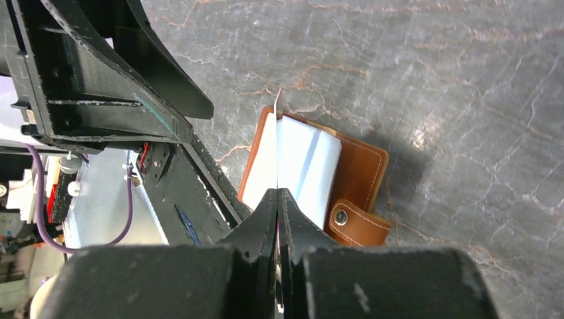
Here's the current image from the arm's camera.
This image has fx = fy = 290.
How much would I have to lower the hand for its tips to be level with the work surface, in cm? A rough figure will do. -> approximately 9 centimeters
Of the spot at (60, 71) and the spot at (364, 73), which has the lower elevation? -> the spot at (364, 73)
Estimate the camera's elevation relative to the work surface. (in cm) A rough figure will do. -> approximately 20 centimeters
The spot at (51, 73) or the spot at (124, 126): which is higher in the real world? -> the spot at (51, 73)
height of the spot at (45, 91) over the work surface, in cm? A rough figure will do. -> approximately 18 centimeters
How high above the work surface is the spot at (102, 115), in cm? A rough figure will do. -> approximately 15 centimeters
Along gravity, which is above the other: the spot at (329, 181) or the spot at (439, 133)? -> the spot at (329, 181)
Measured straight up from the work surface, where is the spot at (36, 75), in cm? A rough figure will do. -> approximately 18 centimeters
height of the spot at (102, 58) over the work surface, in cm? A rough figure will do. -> approximately 16 centimeters
